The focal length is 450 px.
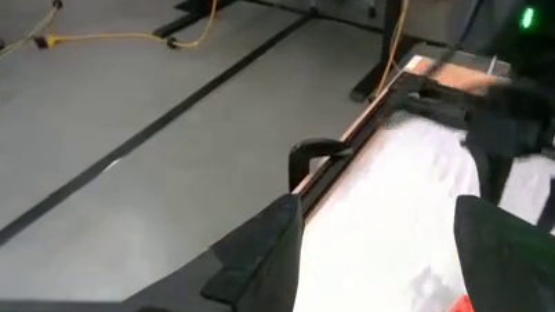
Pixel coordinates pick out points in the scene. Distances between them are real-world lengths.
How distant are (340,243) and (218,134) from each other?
175.5cm

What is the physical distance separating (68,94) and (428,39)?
2271 millimetres

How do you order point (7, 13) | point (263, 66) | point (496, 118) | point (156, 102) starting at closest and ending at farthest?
point (496, 118) < point (156, 102) < point (263, 66) < point (7, 13)

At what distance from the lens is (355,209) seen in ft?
1.727

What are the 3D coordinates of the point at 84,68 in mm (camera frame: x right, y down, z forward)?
(-1142, -527, 2778)

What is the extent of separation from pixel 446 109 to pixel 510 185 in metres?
0.165

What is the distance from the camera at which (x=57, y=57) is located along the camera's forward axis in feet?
9.522

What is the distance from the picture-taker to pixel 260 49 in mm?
2869

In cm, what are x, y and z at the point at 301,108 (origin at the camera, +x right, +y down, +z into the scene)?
(13.1, -24.9, 233.2)

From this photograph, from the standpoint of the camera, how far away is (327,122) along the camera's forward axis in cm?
221.6

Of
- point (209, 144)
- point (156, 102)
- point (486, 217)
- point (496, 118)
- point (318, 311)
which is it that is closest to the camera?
point (486, 217)

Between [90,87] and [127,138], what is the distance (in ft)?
1.945

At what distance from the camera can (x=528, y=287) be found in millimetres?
69

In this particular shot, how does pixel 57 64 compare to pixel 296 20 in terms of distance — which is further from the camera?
pixel 296 20

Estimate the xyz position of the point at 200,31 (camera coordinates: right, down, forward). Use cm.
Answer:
(-51.9, -86.2, 311.7)

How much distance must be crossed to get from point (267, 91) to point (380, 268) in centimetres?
206.9

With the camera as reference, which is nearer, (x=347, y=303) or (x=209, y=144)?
(x=347, y=303)

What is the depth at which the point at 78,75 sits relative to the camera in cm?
272.0

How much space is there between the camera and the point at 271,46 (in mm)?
2896

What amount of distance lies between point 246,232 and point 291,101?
7.615ft

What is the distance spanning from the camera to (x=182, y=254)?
165.6 cm

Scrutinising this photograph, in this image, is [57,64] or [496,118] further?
[57,64]

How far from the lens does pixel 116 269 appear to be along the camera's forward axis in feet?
5.345
